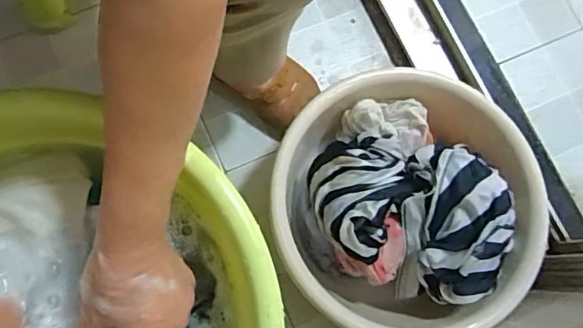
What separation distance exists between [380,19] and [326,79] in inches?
4.70

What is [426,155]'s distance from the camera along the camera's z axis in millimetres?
642

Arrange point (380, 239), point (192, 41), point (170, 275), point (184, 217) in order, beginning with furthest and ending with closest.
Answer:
1. point (380, 239)
2. point (184, 217)
3. point (170, 275)
4. point (192, 41)

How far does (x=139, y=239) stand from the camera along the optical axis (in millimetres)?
355

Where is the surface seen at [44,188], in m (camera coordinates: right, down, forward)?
(-0.199, 0.020, 0.408)

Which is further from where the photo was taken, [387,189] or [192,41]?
[387,189]

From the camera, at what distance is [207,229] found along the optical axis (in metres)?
0.438

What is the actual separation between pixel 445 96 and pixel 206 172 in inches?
15.15

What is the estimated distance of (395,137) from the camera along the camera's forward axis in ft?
2.139

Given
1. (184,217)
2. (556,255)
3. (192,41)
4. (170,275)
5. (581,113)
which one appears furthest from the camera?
(581,113)

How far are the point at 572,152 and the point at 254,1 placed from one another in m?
0.586

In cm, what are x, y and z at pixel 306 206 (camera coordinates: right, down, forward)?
(1.8, 5.6, 69.2)

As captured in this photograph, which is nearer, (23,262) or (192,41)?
(192,41)

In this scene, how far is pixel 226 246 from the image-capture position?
0.421 m

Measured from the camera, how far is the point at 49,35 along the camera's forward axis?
706mm

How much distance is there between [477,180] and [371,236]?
133mm

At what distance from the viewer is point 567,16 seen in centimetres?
79.7

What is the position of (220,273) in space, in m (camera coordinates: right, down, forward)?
(-0.061, 0.092, 0.438)

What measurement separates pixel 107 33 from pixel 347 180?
1.191ft

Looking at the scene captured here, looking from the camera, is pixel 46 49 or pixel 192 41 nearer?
pixel 192 41

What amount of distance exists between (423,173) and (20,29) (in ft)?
1.867

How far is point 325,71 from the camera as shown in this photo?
0.761 meters

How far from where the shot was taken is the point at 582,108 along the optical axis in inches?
30.48
